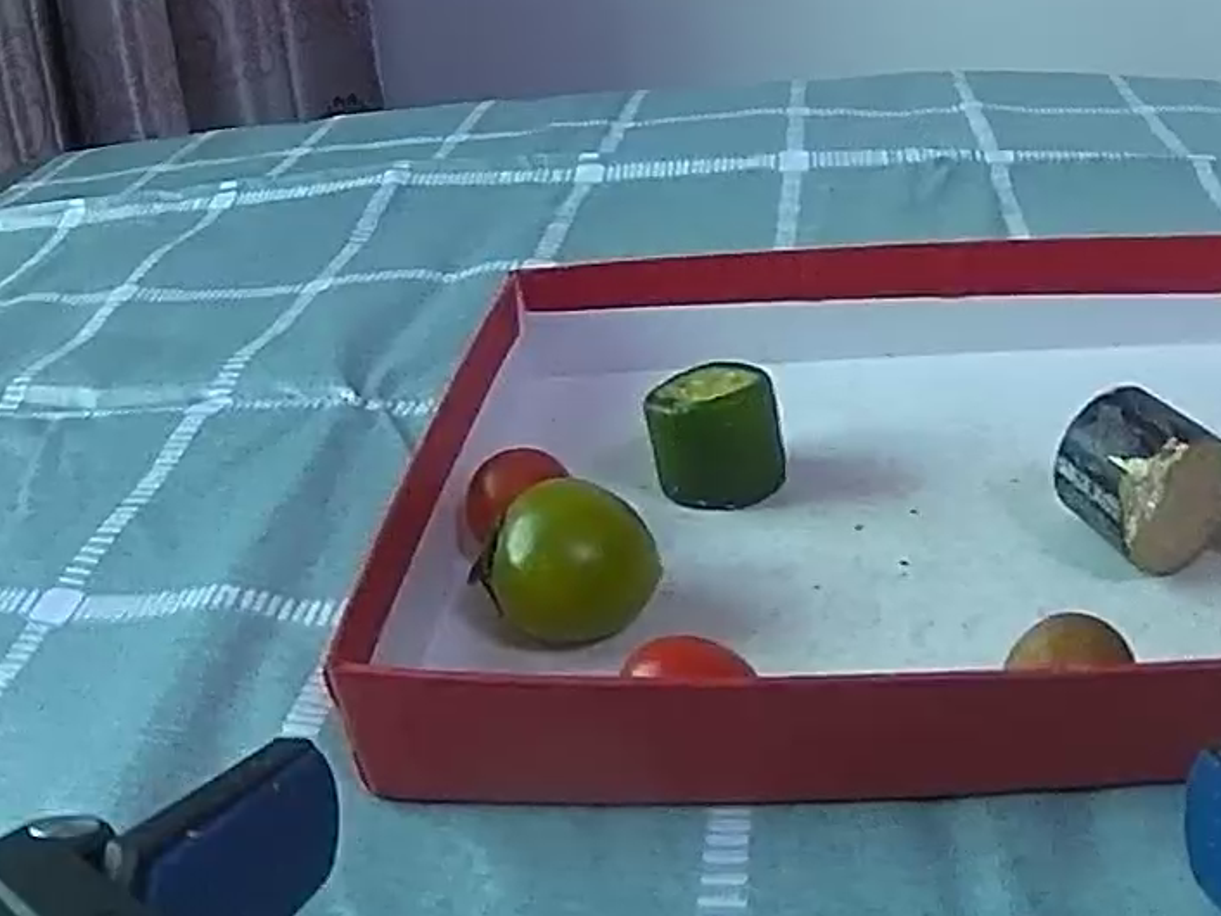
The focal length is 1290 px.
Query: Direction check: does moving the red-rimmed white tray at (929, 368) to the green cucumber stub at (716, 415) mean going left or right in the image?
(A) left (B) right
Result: (A)
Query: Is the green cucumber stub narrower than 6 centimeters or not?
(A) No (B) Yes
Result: (B)
